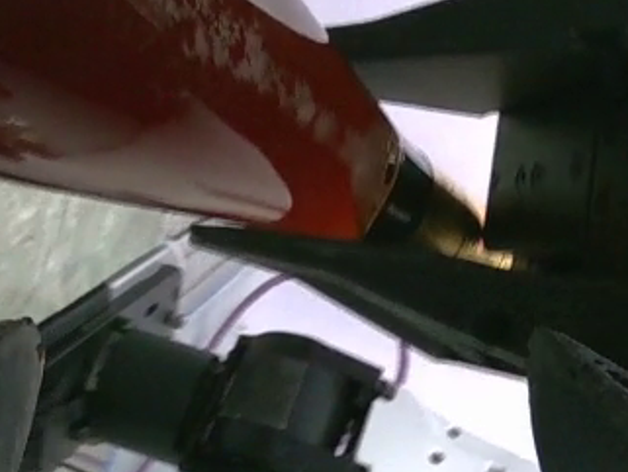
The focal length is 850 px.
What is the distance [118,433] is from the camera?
0.43 m

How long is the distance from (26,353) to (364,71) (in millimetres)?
101

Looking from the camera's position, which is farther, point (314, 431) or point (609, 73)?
point (314, 431)

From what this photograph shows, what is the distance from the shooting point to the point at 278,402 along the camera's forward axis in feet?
1.30

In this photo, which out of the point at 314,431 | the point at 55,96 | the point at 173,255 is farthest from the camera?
the point at 173,255

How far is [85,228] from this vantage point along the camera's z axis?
41.3cm

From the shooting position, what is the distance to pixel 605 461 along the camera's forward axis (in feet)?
0.35

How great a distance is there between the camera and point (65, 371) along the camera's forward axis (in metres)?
0.41

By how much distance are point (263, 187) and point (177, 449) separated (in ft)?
0.93

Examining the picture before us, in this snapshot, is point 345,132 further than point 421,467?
No

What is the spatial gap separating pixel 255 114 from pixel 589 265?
0.08 m

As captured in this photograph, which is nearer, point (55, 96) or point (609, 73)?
point (55, 96)

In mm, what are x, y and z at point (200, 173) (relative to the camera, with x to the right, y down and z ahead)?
(-20, -11, 151)

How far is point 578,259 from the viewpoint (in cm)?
18.7

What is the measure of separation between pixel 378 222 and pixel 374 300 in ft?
0.08

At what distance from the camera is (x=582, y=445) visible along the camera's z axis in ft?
0.38

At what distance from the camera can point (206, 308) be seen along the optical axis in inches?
24.49

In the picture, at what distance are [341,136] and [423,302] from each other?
38mm

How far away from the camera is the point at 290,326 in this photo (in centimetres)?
72.3

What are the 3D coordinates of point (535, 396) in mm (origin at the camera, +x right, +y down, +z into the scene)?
(38, 27, 143)

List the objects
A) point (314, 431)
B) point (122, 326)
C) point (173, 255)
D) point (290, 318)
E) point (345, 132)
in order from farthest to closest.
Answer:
point (290, 318) > point (173, 255) > point (122, 326) > point (314, 431) > point (345, 132)

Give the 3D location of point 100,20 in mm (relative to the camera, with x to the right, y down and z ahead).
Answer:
(-29, -29, 115)

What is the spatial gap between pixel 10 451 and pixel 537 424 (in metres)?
0.09
